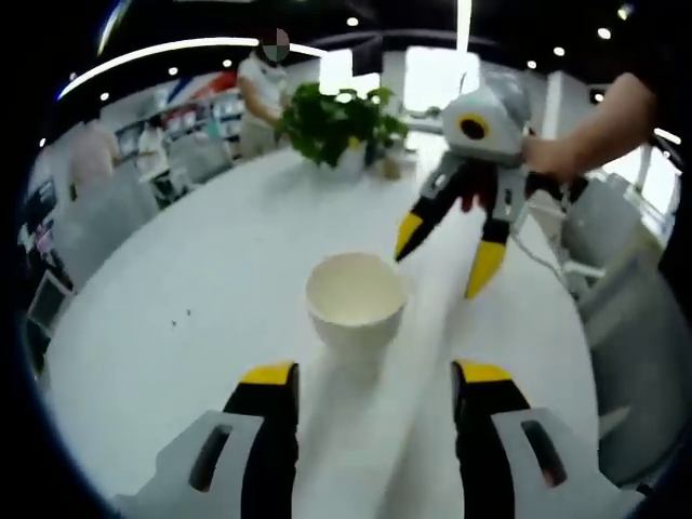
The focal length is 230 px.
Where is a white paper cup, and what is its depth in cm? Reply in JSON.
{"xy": [354, 323], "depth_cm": 13.9}
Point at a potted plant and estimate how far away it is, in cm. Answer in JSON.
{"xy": [325, 127], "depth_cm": 48.5}
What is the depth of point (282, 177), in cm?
69.5
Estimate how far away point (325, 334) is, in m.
0.15
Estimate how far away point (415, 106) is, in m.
3.77
